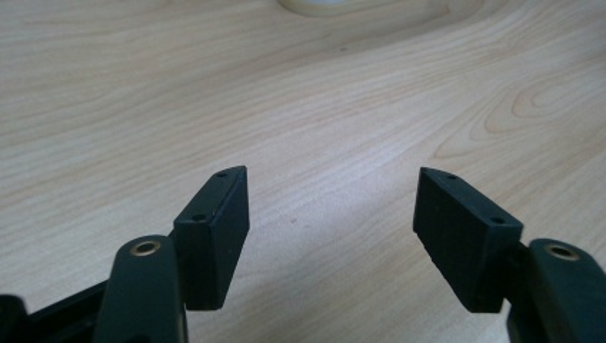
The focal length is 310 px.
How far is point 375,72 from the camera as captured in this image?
21.2 cm

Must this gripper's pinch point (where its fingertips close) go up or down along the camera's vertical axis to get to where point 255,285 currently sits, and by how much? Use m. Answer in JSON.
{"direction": "down", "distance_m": 0.038}

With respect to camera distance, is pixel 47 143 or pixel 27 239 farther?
pixel 47 143

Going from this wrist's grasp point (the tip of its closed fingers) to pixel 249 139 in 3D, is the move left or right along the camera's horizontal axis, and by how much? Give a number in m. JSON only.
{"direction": "left", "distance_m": 0.039}

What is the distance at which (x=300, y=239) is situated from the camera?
134 millimetres

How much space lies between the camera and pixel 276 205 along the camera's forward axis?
0.143 m

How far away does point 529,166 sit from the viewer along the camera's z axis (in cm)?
17.3

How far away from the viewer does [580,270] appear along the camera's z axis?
0.057 m

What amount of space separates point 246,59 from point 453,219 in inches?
6.81

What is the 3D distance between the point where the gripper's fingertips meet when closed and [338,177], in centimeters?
4.4

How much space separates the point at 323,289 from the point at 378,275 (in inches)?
0.94

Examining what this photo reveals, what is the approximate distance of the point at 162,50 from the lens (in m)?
0.205

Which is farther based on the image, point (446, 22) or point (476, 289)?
point (446, 22)

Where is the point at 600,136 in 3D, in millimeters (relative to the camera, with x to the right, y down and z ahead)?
(188, -22, 193)

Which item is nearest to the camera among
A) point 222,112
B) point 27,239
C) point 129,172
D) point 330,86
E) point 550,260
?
point 550,260

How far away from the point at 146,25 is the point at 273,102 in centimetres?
12.1

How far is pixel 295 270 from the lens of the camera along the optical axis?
12.6 cm

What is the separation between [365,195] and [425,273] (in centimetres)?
4.3

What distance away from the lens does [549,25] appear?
0.278 meters

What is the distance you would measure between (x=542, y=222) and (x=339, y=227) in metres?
0.102

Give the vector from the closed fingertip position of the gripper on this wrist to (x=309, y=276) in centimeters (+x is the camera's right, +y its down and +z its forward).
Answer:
(-0.8, 3.6, 1.3)

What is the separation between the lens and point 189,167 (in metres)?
0.151

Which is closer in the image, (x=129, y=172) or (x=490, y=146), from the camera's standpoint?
(x=129, y=172)

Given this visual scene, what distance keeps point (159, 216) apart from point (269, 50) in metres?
0.138

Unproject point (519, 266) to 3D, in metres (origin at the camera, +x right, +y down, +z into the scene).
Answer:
(0.047, 0.020, 0.066)

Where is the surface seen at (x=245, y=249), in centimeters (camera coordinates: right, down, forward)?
(-2.4, 3.3, 12.9)

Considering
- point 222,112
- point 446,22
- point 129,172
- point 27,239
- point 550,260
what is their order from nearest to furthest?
point 550,260, point 27,239, point 129,172, point 222,112, point 446,22
